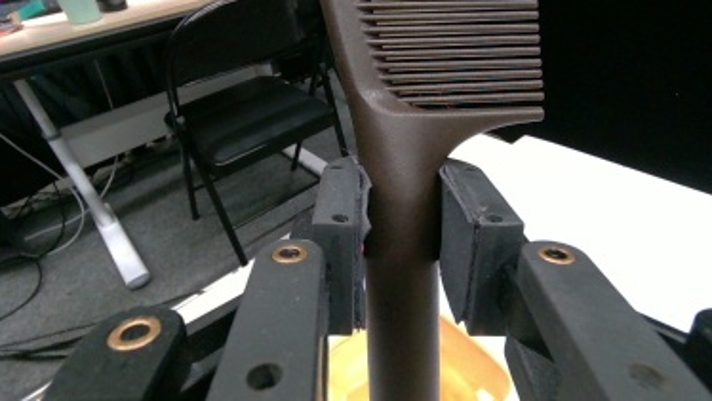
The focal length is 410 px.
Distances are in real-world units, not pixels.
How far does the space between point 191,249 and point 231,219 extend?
168 millimetres

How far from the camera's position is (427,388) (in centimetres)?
11.0

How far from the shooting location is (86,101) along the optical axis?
63.23 inches

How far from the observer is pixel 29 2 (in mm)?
939

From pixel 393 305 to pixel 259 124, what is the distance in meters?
1.10

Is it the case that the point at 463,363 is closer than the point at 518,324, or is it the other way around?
the point at 518,324

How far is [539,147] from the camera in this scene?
518 millimetres

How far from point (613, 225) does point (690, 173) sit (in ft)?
2.48

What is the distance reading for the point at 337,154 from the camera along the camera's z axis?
177.3 cm

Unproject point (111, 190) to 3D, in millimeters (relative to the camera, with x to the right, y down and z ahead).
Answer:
(-1009, -40, 1739)

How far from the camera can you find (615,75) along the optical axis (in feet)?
3.21

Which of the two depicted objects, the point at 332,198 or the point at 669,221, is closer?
the point at 332,198

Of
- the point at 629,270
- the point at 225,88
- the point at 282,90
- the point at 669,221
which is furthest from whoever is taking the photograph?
the point at 225,88

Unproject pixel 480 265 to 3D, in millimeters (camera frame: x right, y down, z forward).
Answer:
(24, 12, 79)

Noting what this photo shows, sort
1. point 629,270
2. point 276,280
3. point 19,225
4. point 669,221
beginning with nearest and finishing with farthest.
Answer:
1. point 276,280
2. point 629,270
3. point 669,221
4. point 19,225

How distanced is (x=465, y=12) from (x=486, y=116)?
0.96 inches

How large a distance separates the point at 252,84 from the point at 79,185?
0.66 m

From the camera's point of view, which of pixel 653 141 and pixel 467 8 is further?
pixel 653 141

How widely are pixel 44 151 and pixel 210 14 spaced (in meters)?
1.12

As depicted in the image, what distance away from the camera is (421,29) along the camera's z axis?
0.308ft

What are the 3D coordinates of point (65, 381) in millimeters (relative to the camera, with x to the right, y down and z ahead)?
(-36, 22, 52)

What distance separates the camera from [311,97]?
125.1cm

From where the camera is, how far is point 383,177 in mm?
98
